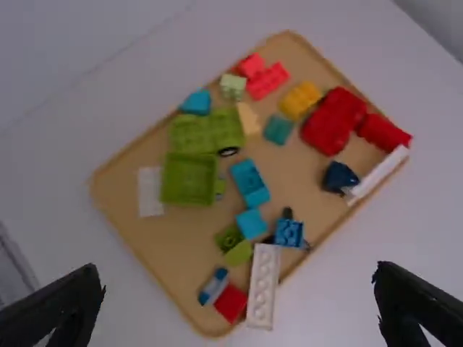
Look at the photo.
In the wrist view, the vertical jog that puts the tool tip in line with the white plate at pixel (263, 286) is 19.1 centimetres down.
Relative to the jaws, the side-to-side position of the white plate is 3.0 centimetres right.
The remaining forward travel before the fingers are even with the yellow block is 32.9 centimetres.
